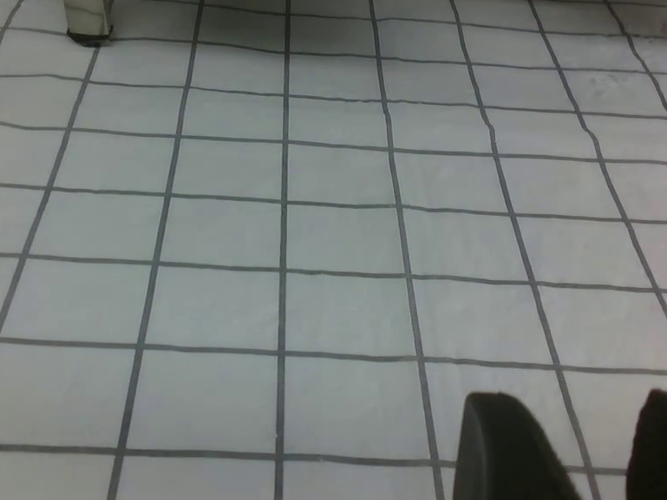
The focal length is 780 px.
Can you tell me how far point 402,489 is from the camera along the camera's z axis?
27.9 cm

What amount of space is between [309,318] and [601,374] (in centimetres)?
12.1

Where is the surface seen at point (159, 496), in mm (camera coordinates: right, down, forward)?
(-60, 85, 265)

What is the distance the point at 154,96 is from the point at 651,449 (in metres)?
0.36

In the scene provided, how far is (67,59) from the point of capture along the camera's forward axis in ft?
1.46

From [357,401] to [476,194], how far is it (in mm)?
146

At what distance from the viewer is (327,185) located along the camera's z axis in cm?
39.3

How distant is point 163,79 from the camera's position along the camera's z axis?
443mm

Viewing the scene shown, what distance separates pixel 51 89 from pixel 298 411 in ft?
0.79

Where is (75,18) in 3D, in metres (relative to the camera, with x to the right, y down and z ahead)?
(-0.149, -0.134, 0.445)

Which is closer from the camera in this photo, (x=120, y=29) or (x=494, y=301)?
(x=494, y=301)

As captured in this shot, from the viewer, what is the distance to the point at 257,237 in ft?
1.18

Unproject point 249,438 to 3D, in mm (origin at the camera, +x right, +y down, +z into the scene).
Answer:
(-31, 69, 286)

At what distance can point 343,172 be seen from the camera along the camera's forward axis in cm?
40.3

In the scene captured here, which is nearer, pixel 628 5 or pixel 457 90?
pixel 457 90

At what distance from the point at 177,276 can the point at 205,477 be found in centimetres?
9.7

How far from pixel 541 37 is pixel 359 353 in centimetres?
30.1

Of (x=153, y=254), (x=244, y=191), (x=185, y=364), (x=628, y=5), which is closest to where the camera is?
(x=185, y=364)

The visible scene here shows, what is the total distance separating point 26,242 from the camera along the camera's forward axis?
1.116ft

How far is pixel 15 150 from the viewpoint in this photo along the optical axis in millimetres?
383

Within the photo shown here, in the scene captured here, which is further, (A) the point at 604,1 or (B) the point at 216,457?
(A) the point at 604,1

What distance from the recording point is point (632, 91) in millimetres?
490

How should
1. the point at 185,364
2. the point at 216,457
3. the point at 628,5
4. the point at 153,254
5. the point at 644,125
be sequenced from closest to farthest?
the point at 216,457
the point at 185,364
the point at 153,254
the point at 644,125
the point at 628,5
